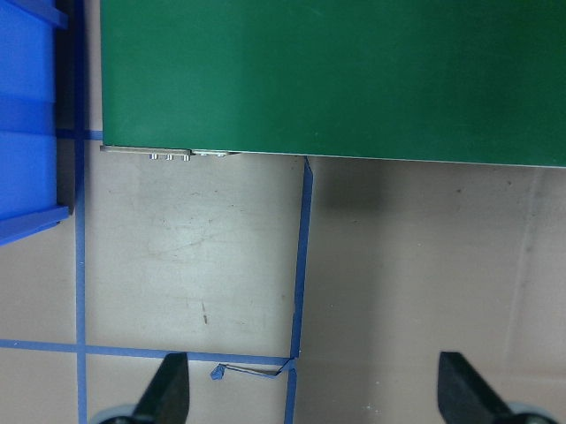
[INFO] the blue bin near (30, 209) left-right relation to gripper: left
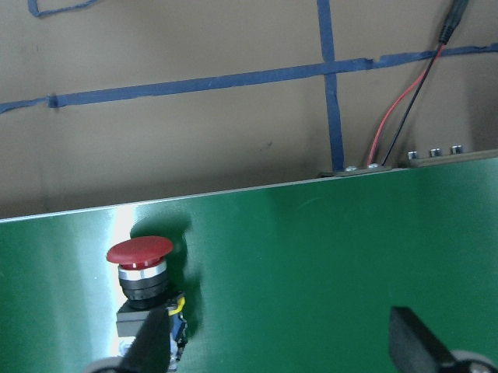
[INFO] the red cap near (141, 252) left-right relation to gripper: left
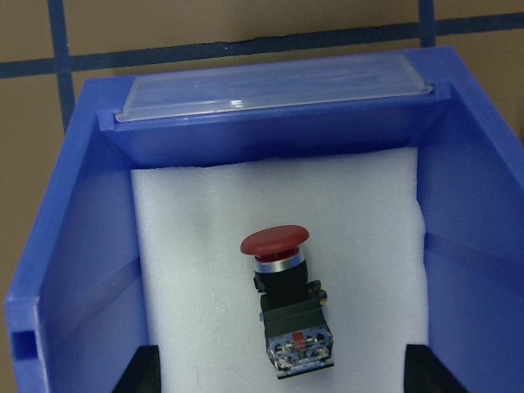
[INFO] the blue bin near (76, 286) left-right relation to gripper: left
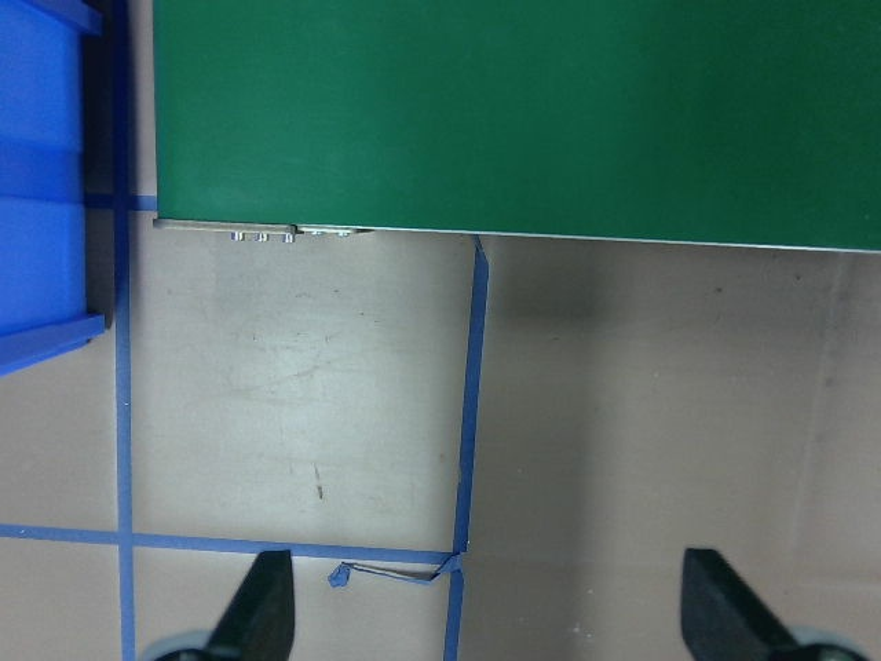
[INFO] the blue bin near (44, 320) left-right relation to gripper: left
